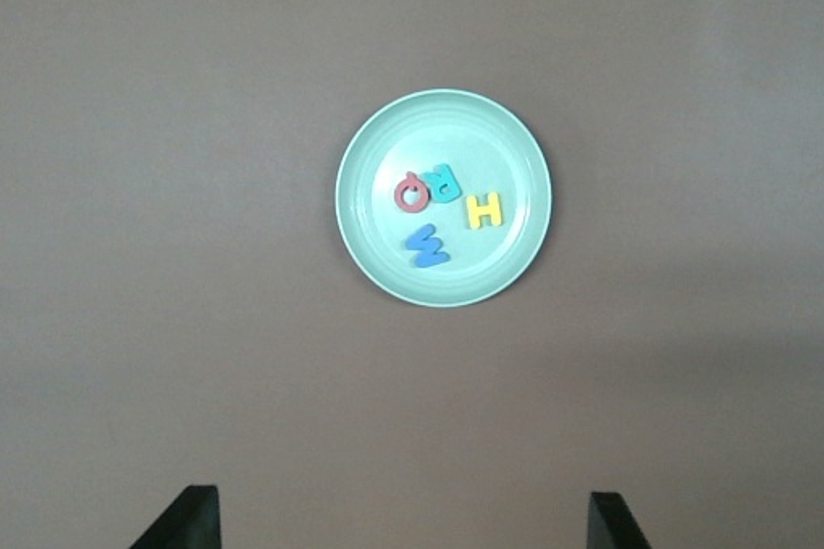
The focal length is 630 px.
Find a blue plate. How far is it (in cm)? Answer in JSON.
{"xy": [445, 181], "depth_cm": 59.4}
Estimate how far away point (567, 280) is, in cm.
60.9
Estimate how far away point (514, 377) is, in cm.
62.4
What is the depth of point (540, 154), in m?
0.57
